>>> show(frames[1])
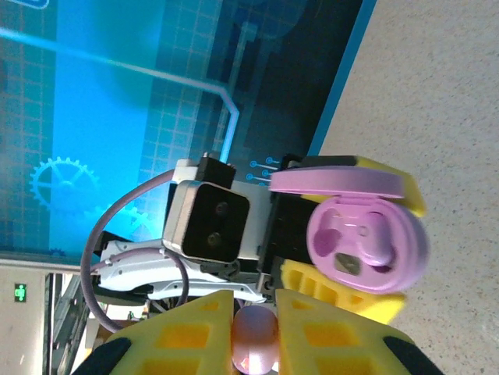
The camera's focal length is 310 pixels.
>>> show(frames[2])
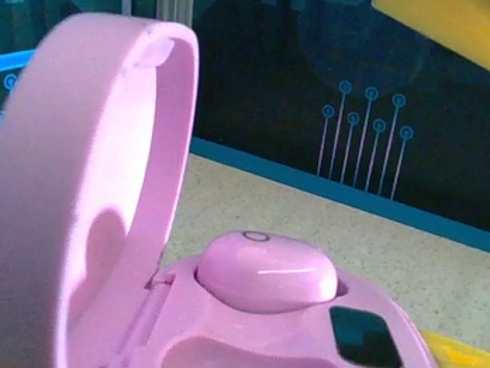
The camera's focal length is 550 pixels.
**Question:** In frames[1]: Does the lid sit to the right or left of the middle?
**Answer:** Right.

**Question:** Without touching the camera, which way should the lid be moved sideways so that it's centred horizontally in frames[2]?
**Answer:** Right.

